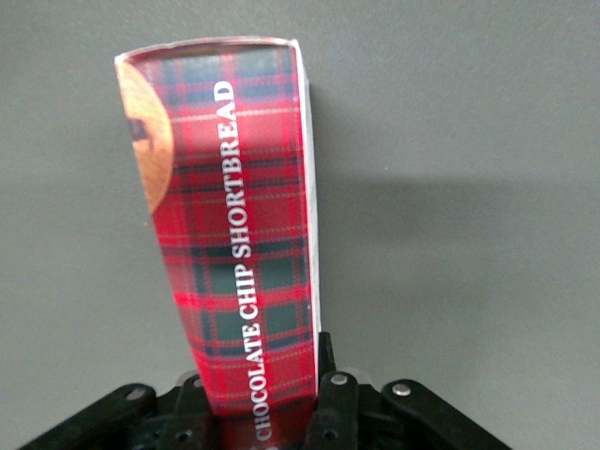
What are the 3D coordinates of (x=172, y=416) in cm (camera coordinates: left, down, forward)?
(3.3, 4.7, 9.2)

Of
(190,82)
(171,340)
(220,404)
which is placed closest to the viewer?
(190,82)

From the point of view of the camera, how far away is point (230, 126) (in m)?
0.072

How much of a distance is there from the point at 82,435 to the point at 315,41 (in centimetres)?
15.3

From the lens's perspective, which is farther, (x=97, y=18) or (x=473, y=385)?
(x=473, y=385)

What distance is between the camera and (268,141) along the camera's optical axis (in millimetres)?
74

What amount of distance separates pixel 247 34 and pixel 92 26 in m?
0.061

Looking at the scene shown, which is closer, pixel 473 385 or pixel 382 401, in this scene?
pixel 382 401

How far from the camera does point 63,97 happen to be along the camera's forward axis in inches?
6.03

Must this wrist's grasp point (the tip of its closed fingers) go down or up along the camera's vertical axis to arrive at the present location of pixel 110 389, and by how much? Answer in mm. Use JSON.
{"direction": "down", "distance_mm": 42}

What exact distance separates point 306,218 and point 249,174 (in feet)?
0.053

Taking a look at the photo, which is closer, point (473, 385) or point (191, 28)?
point (191, 28)

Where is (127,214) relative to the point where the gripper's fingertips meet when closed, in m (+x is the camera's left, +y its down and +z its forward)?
(0.072, -0.060, 0.009)

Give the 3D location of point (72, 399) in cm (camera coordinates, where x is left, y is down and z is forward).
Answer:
(13.6, 10.0, 21.4)

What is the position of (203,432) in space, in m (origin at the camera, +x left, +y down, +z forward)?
(0.023, 0.048, 0.085)

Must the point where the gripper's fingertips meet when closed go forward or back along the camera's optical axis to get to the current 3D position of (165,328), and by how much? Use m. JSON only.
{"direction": "forward", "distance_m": 0.033}

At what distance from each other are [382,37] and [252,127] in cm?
10.2

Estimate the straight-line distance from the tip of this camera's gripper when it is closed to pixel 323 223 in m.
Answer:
0.062

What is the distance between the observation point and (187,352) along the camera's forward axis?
0.667 ft

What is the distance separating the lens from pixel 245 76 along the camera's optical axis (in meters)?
0.070

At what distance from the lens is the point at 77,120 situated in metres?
0.157

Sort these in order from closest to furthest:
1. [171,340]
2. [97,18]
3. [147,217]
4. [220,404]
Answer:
[220,404], [97,18], [147,217], [171,340]

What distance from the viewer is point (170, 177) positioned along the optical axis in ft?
0.243

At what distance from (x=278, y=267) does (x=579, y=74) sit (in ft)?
0.517

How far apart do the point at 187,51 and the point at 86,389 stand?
218mm

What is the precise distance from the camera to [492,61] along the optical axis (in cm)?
15.0

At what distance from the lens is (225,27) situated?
0.148m
